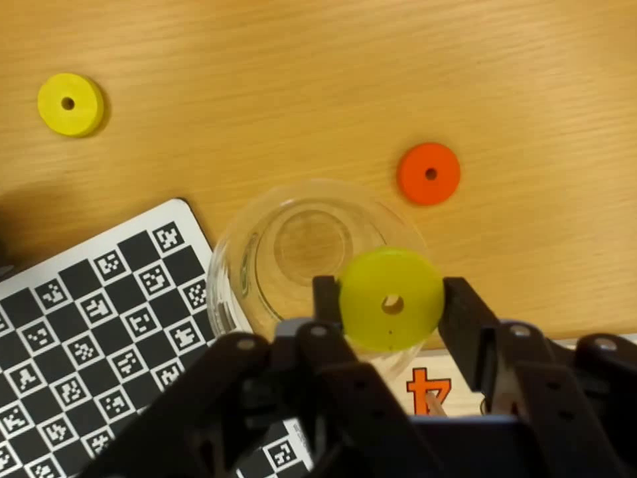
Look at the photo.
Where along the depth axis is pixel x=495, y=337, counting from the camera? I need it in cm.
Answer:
The distance between the lens and pixel x=495, y=337 is 12.7 cm.
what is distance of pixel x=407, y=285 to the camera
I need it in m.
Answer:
Pixel x=407, y=285 has a depth from the camera of 0.164 m.
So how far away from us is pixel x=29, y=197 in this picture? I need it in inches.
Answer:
In this image, the depth of pixel x=29, y=197 is roughly 11.7 in.
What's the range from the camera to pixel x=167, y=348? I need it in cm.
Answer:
Pixel x=167, y=348 lies at roughly 30.4 cm from the camera.
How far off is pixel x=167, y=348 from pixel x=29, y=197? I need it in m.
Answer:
Measured point to point, pixel x=29, y=197 and pixel x=167, y=348 are 0.127 m apart.
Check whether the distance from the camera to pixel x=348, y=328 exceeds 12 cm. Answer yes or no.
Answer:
yes
